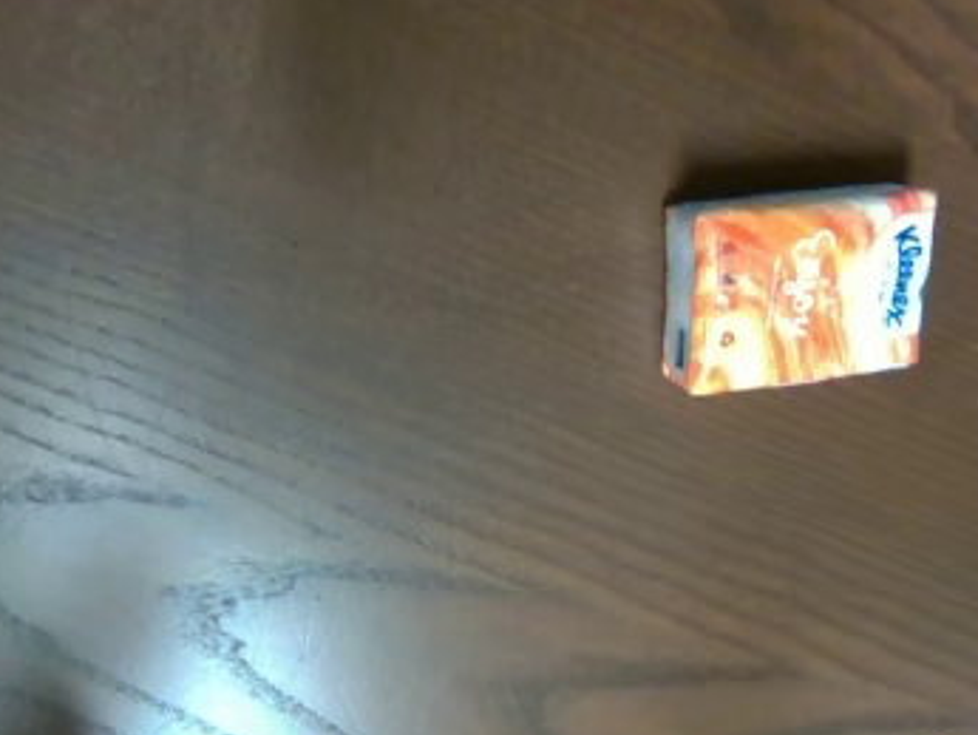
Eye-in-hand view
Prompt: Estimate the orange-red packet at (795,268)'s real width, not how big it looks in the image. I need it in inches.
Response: 2.1 in.

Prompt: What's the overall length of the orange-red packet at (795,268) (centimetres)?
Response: 7.5 cm.

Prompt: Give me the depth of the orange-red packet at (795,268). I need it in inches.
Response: 10.1 in.

